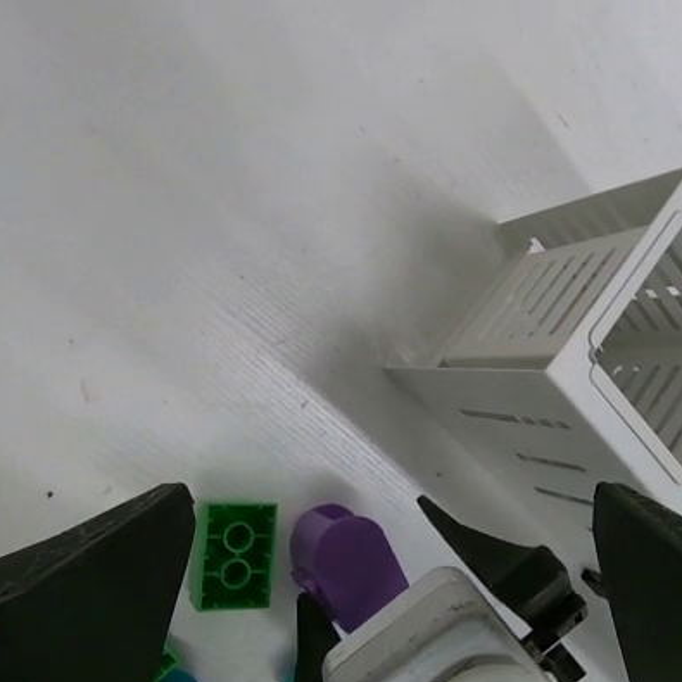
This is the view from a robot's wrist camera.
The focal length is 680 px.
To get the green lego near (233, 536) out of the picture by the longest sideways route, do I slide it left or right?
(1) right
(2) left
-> 1
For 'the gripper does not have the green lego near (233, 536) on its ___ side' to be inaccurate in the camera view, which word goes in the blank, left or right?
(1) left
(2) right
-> 1
